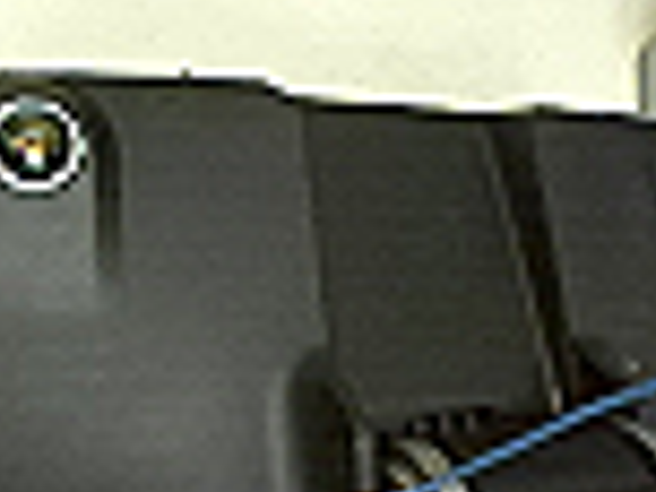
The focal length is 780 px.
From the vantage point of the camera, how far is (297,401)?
463mm

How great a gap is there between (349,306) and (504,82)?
1.739 ft

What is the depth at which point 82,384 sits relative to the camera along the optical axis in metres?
0.434

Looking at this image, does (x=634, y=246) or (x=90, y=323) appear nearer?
(x=90, y=323)

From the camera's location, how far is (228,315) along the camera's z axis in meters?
0.469

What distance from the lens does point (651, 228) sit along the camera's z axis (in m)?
0.623

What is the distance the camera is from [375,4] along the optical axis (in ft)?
2.962

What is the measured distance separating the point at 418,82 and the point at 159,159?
49.7 centimetres

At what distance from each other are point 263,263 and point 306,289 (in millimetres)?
31

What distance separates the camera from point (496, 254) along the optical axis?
0.600 metres

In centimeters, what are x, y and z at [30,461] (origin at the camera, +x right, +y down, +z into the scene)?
(-15.8, 11.5, 41.5)

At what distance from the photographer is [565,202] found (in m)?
0.595

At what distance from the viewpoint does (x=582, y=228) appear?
59.4cm

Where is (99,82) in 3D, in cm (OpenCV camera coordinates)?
(-13.9, -10.0, 47.8)

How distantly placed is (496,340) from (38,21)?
20.40 inches

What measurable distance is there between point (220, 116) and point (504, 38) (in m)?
0.573

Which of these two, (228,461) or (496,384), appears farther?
(496,384)

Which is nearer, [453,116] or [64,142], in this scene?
[64,142]

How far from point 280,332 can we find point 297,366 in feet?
0.077

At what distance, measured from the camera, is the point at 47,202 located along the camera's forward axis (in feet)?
1.476

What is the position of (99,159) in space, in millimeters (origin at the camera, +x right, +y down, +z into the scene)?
(-136, -51, 467)
